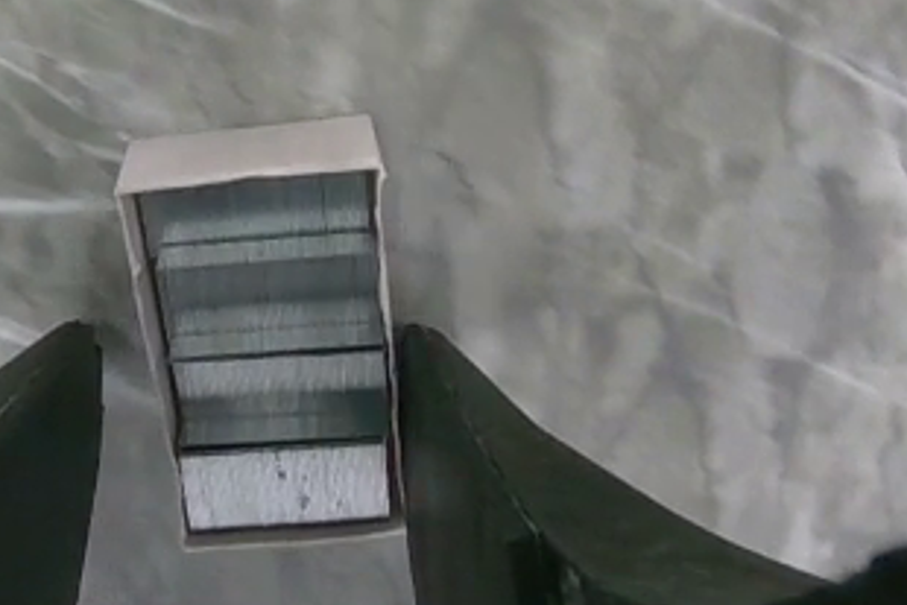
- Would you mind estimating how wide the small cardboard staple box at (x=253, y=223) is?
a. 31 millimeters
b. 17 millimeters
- a
